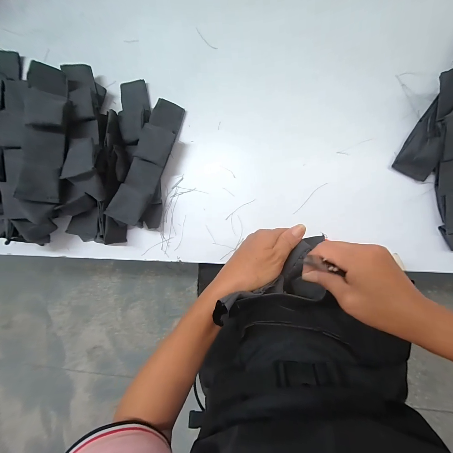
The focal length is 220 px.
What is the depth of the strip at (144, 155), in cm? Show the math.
Edges: (174, 104), (121, 222)
True size ≈ 19.2 cm
Size in pixels = √((174 - 121)² + (222 - 104)²) = 129 px
Distance = focal length · true size / size in pixels = 220 · 19.2 / 129 = 32.7 cm
